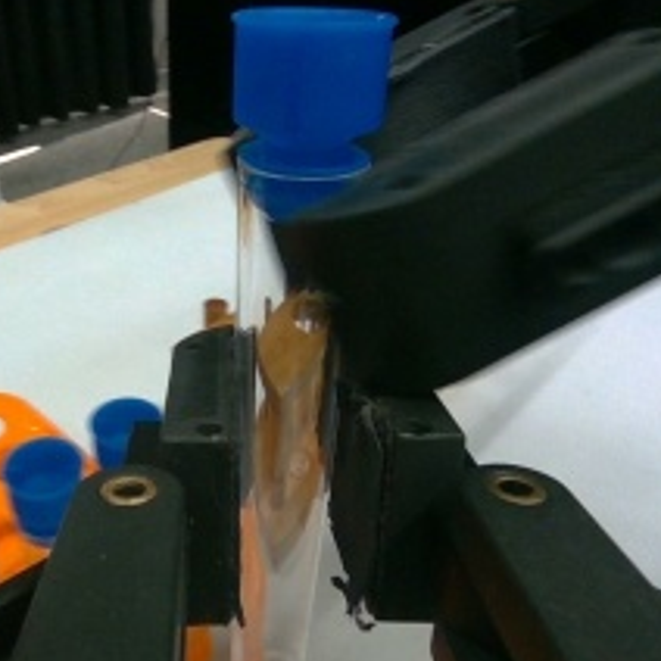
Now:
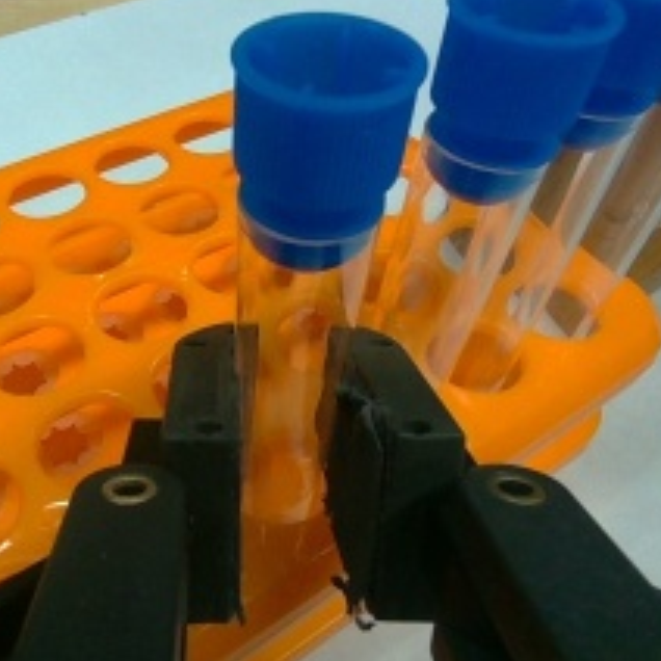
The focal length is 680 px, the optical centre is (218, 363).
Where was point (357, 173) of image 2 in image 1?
on the gripper
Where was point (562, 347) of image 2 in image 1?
hidden
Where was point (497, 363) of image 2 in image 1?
hidden
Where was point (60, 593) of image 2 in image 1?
on the gripper
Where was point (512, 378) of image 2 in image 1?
hidden
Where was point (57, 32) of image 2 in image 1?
out of view
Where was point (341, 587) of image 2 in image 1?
on the gripper
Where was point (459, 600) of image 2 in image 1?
on the gripper
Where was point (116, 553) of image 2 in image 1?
on the gripper
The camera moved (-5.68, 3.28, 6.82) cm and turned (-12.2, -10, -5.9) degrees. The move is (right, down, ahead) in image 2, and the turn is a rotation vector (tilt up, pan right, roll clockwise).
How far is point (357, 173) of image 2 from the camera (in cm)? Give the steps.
Same point in image 1: it moves with the camera, so can't triangulate
Estimated depth ~ 5.2 cm
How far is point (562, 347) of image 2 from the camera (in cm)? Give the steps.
Same point in image 1: hidden, so can't triangulate
Estimated depth ~ 12.6 cm
